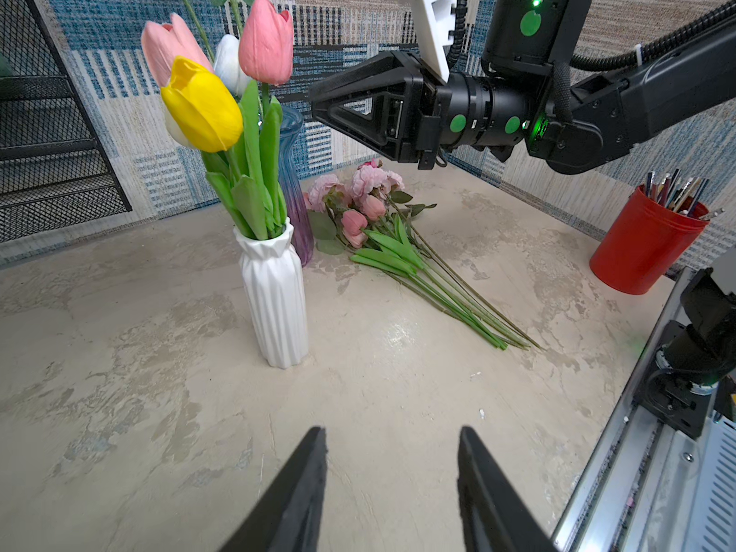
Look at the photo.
- How far laterally do the gripper fingers have to travel to be aligned with the salmon-pink tulip @ (266, 39)? Use mm. No need to be exact. Leave out the unit. Use signs: + is right.
= -83
- left or right for the white ribbed vase @ (269, 259)
= left
- in my own camera frame should I move up or down so I'm pointing straight at the salmon-pink tulip @ (266, 39)
= up
- How much more must the gripper move forward for its fingers to be level with the white ribbed vase @ (269, 259)? Use mm. No need to be exact. Leave out the unit.
= 198
